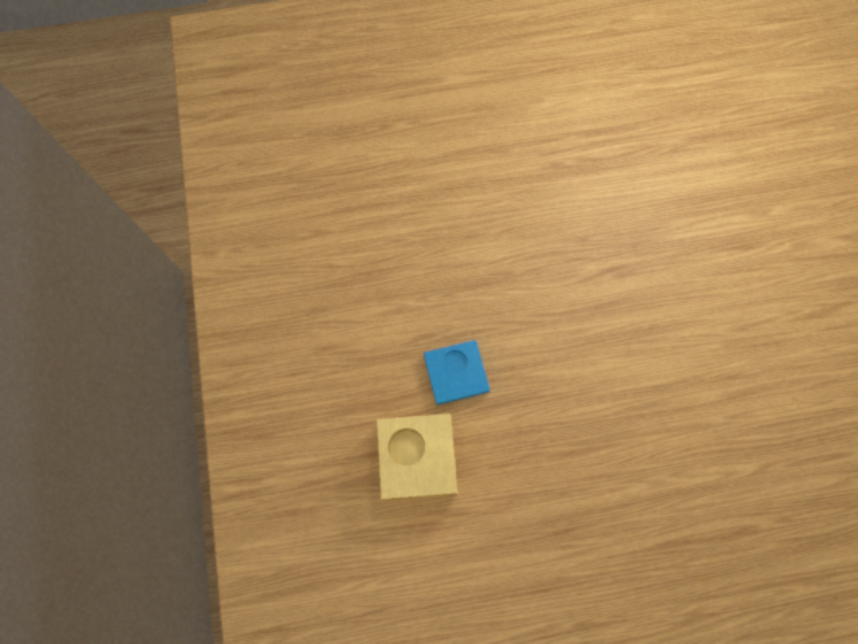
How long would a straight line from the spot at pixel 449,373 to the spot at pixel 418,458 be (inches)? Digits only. 4
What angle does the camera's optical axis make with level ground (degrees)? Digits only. 73
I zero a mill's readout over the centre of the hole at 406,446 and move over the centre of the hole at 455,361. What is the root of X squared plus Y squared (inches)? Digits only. 4
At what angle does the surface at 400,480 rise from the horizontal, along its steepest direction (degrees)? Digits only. 0
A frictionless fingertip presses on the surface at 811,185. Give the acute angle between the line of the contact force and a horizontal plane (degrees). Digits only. 90
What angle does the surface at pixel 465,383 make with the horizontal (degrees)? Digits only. 0
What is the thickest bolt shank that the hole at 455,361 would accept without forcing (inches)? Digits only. 1
